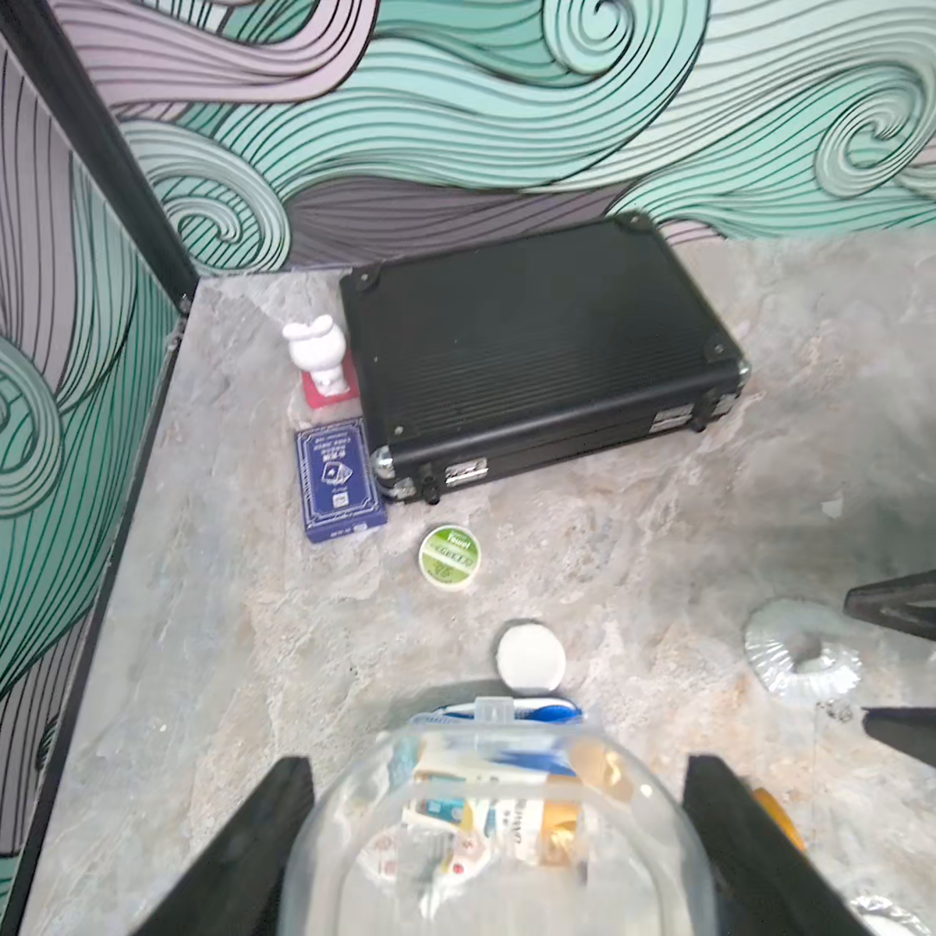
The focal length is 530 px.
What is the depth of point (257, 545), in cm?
40.8
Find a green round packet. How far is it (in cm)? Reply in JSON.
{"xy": [451, 547], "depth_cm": 39.5}
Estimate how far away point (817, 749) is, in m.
0.33
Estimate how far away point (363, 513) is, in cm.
39.7
